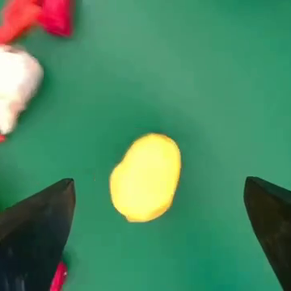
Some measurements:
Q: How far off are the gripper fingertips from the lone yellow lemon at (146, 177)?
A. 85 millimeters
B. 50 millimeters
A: A
